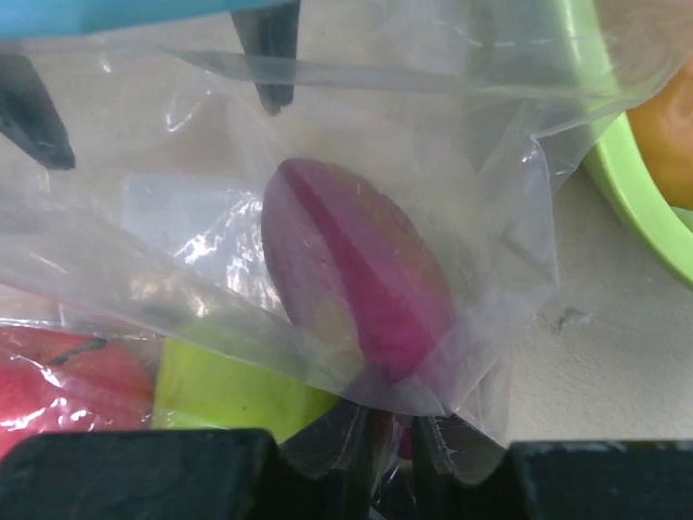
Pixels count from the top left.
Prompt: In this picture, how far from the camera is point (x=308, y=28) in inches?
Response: around 7.3 in

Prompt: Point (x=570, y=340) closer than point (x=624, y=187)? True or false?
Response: false

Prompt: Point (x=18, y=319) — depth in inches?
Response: around 7.8 in

